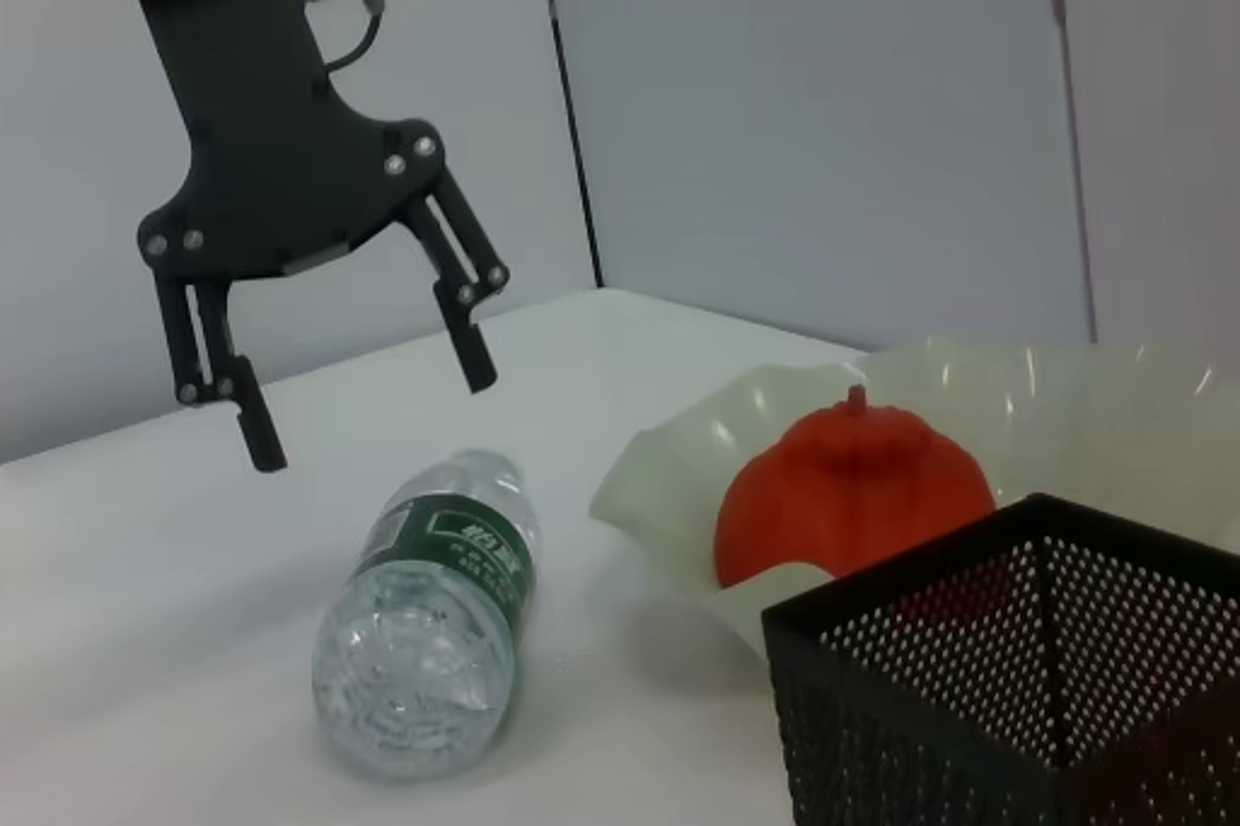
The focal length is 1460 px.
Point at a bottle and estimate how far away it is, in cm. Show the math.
Pixel: (431, 631)
Endpoints: (333, 599), (522, 628)
Span in pixels = sqrt((522 - 333)**2 + (628 - 599)**2) = 191 px
True span ~ 5.8 cm
Depth = focal length * true span / span in pixels = 1460 * 5.8 / 191 = 44.3 cm
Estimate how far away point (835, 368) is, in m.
0.562
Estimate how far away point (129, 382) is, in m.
0.887
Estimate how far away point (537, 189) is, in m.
0.969
